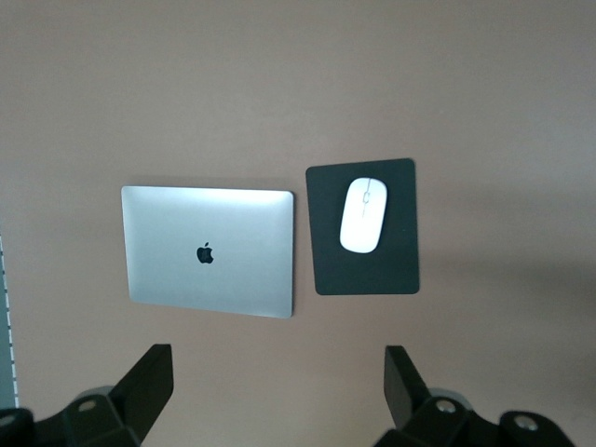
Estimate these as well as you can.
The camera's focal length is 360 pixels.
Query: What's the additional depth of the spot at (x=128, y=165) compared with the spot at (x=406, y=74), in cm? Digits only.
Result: 10.8
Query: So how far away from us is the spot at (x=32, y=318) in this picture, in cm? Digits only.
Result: 71.7
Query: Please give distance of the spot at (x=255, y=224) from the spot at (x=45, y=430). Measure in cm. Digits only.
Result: 48.3
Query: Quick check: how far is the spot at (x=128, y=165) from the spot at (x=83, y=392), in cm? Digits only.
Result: 47.8
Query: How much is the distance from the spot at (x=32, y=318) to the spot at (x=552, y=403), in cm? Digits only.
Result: 94.5
